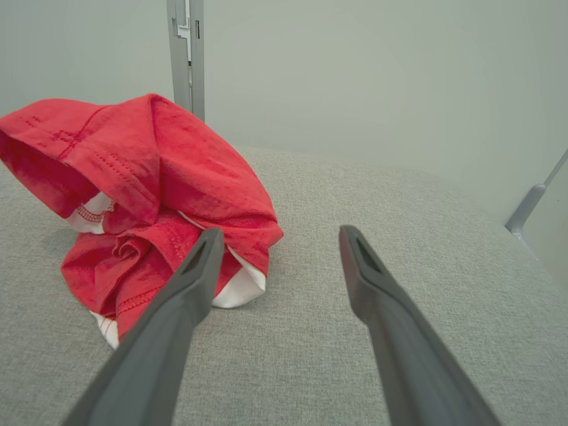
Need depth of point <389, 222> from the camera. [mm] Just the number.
325
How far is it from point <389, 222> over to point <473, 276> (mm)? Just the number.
92
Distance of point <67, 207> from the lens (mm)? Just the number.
194
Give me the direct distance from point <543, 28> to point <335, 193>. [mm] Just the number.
671
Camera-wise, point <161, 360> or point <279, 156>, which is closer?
point <161, 360>
